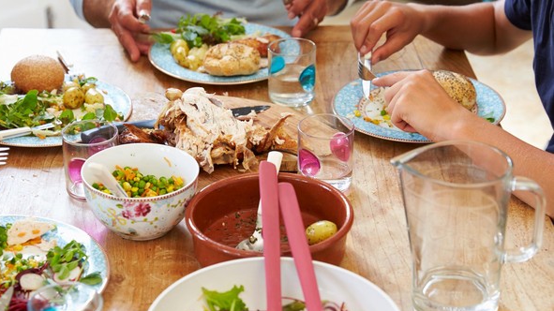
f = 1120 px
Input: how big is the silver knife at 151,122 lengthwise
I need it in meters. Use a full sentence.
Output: The estimate for the length of the silver knife at 151,122 is 0.28 m.
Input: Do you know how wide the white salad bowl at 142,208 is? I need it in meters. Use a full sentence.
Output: Measured across, the white salad bowl at 142,208 comes to 0.15 m.
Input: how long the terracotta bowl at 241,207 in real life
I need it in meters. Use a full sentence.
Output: Measured along its longest side, the terracotta bowl at 241,207 is about 0.22 m.
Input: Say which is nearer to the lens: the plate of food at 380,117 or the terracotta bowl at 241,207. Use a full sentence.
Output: Checking the plate of food at 380,117 against the terracotta bowl at 241,207, the one with less depth is the terracotta bowl.
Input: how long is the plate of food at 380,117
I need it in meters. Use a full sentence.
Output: At full length, the plate of food at 380,117 measures close to 0.27 m.
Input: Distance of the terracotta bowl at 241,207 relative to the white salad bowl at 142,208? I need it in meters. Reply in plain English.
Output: Straight-line distance, the white salad bowl at 142,208 to the terracotta bowl at 241,207: 0.15 m.
